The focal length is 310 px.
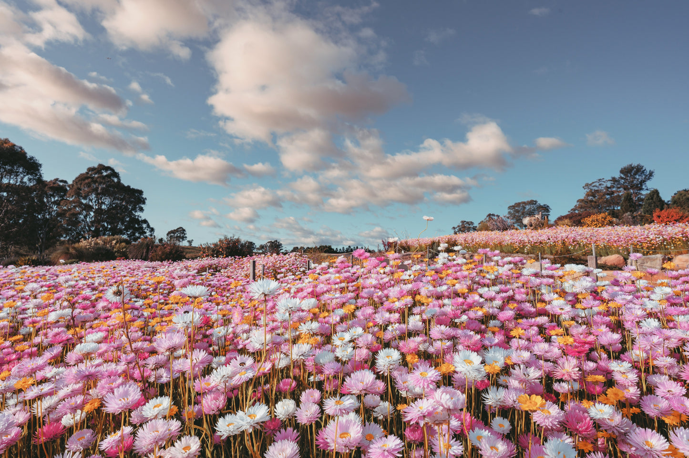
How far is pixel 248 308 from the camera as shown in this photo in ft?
13.3

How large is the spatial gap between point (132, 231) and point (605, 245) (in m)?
40.2

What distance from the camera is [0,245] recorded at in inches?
914

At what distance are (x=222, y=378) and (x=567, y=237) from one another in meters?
17.7

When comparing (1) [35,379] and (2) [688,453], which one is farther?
(1) [35,379]

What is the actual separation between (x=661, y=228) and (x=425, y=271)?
17930 millimetres

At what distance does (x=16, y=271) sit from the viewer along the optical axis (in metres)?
8.20

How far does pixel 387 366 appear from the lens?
70.6 inches

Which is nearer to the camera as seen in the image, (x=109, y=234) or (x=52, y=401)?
(x=52, y=401)

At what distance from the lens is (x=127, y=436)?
1.50 meters

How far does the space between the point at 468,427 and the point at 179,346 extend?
1542mm

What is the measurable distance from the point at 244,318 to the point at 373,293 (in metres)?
1.34

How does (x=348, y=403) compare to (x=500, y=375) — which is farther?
(x=500, y=375)

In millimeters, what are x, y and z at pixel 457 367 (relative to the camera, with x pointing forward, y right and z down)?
(1462, 535, 655)

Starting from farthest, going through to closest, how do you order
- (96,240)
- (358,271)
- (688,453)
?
1. (96,240)
2. (358,271)
3. (688,453)

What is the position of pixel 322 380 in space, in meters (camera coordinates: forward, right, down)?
(2.22, -0.16, 1.09)

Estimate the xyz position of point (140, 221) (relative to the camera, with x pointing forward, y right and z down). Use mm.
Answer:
(34938, -23110, -864)

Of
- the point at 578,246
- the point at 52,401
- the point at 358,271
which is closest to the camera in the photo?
the point at 52,401

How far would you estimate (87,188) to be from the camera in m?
31.2

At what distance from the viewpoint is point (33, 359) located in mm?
2246

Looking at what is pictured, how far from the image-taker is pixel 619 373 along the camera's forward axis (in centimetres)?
202

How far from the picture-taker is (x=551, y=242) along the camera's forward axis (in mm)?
14094

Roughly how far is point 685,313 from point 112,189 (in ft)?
135
